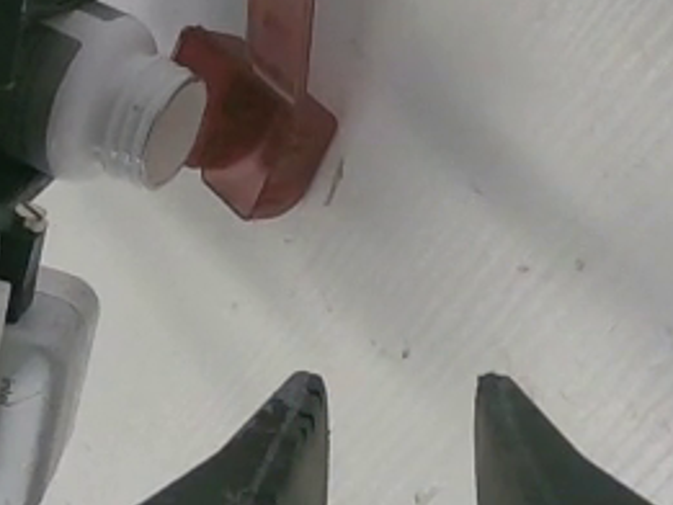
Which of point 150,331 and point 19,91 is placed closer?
point 19,91

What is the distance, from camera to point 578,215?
256 millimetres

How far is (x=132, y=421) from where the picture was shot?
1.250 feet

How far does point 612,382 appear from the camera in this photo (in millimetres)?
251

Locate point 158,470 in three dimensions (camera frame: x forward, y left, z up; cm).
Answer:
(37.2, 6.5, -8.0)

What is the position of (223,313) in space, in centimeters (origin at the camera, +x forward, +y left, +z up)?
(34.5, 3.8, -2.1)

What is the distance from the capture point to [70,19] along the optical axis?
0.28 metres

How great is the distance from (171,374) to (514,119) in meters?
0.17

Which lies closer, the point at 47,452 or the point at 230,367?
the point at 47,452

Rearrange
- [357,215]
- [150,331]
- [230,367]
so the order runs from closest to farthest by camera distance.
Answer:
[357,215], [230,367], [150,331]

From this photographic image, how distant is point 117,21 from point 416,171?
92 millimetres

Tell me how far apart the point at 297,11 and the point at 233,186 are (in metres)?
0.06

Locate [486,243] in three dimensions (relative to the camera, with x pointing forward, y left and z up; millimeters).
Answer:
(275, -41, 2)

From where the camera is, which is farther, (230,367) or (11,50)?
(230,367)

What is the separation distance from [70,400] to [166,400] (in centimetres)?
18.7

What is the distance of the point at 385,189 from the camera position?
0.30 meters

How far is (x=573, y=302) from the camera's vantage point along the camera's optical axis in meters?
0.26

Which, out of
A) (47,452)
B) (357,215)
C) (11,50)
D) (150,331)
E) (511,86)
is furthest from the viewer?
(150,331)

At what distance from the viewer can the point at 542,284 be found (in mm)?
264

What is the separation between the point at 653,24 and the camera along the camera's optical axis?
0.787 ft

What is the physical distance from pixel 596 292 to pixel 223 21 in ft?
0.53

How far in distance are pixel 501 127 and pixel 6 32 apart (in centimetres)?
12.9

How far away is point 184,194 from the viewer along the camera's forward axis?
0.35 meters
